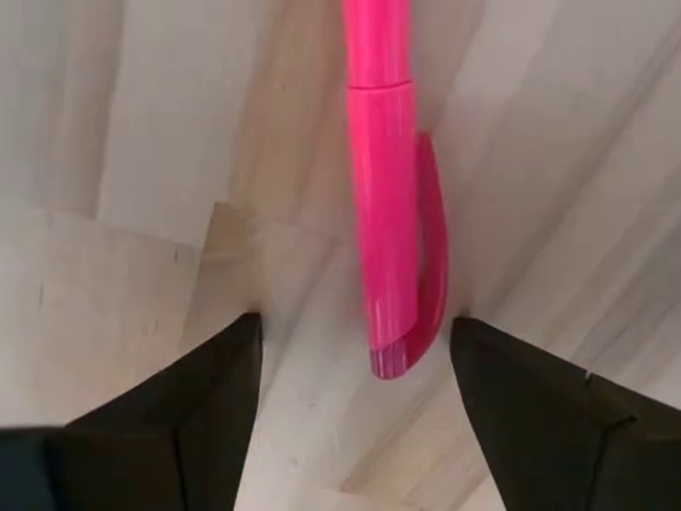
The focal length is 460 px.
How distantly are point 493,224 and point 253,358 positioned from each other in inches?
2.09

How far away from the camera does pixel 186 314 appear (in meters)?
0.09

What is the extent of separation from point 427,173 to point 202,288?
0.158 ft

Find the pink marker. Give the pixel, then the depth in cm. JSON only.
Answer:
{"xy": [386, 185], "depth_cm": 7.5}

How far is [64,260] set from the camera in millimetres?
85

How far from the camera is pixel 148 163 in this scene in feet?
0.25

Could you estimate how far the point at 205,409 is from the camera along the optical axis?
2.57 inches

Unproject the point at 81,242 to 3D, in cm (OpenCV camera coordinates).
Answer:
(-4.8, -0.3, 8.3)

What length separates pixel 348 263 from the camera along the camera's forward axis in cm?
8.9

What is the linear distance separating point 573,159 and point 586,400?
0.04 metres

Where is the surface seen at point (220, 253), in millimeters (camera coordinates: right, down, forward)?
(-23, 0, 86)

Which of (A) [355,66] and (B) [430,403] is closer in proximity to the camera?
(A) [355,66]

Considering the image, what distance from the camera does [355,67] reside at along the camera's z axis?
69mm

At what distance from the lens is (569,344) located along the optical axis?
0.334 ft

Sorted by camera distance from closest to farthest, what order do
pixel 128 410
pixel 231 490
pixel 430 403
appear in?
pixel 128 410
pixel 231 490
pixel 430 403

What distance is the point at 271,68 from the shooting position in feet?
0.23

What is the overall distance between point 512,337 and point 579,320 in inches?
0.67

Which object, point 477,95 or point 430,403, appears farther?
point 430,403
